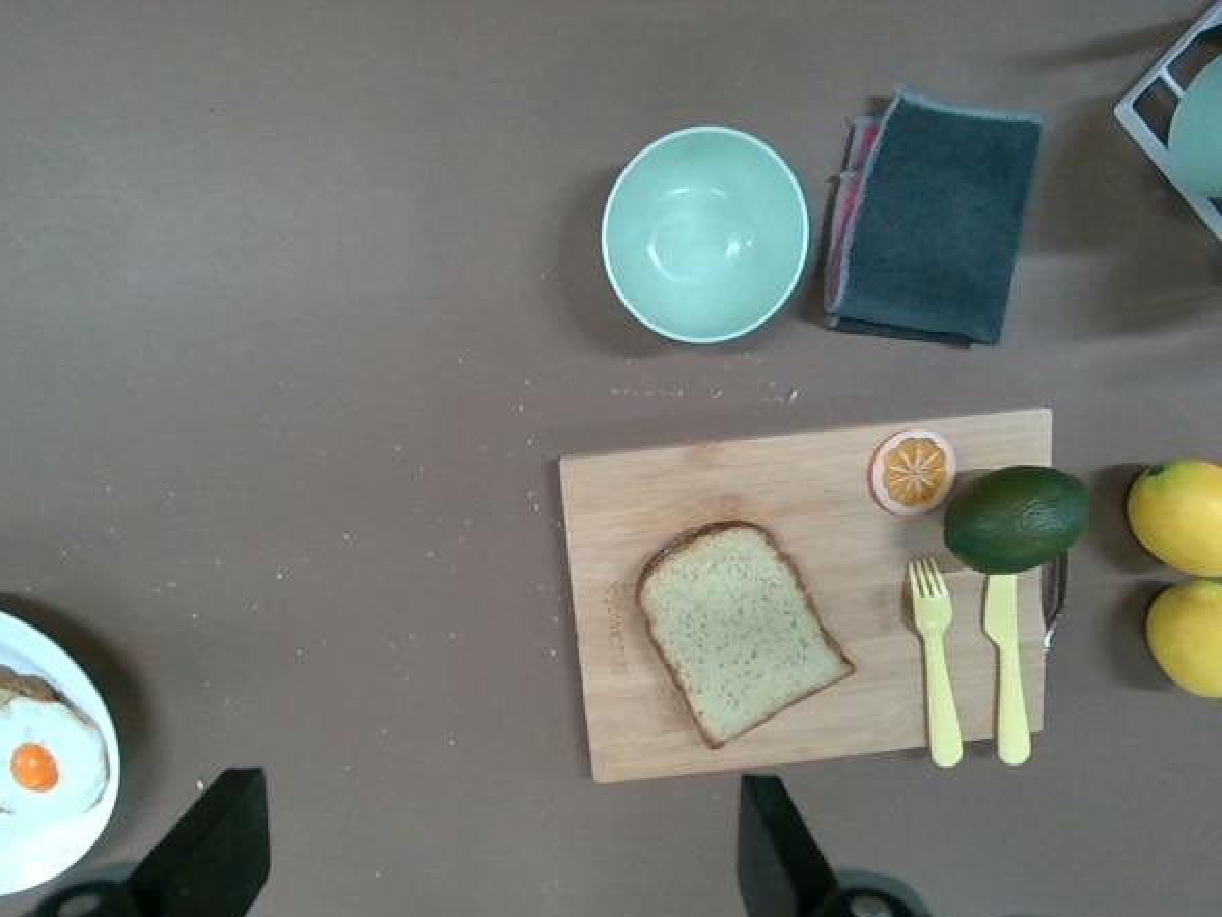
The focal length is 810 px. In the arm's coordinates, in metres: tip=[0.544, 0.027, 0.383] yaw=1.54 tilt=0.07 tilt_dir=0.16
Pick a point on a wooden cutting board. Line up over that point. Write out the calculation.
Wooden cutting board: at (799, 486)
Going straight down, the gripper lands at: (533, 483)
Offset right in the picture ≈ 0.177 m
Offset up in the picture ≈ -0.003 m
Picture right, in the arm's axes = (cos(yaw), sin(yaw)) = (cos(1.54), sin(1.54)) = (0.031, 1.000)
Picture up, in the arm's axes = (-sin(yaw), cos(yaw)) = (-1.000, 0.031)
Move = offset right * picture right + offset up * picture up = 0.177 * (0.031, 1.000) + (-0.003) * (-1.000, 0.031) = (0.008, 0.177) m
New position = tip + move = (0.544, 0.027) + (0.008, 0.177) = (0.552, 0.204) m
Distance to move = sqrt(0.008^2 + 0.177^2) = 0.177 m
Lined up to begin with (within 0.02 m)? 0.177 >= 0.02, so no
